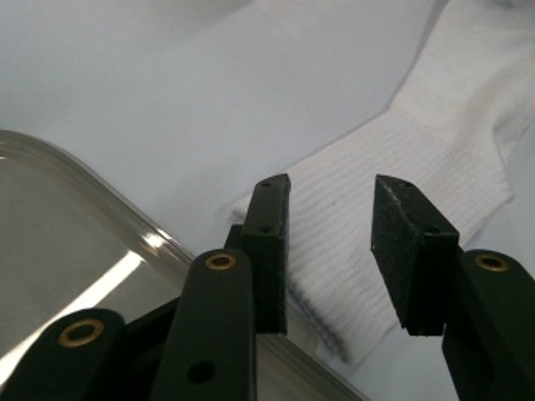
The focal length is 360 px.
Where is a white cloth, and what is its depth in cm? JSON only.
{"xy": [437, 142], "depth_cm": 17.6}
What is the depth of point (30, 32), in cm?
14.4
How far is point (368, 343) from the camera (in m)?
0.129
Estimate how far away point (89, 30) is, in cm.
15.2
